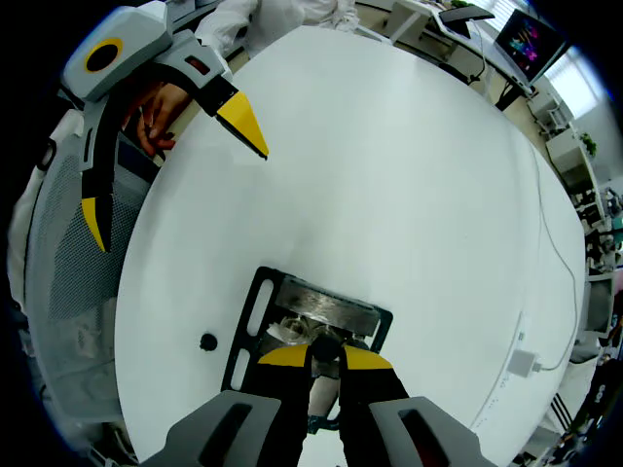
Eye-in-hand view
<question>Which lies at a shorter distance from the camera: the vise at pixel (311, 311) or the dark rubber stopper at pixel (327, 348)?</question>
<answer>dark rubber stopper</answer>
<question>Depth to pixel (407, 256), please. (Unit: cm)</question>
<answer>19.8</answer>
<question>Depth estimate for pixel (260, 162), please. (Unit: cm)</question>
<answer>19.8</answer>
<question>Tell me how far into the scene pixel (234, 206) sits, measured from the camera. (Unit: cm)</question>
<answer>19.0</answer>
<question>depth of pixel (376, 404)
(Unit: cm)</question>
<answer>5.1</answer>
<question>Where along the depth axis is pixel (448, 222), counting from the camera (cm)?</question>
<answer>20.8</answer>
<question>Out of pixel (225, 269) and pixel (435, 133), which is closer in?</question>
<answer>pixel (225, 269)</answer>
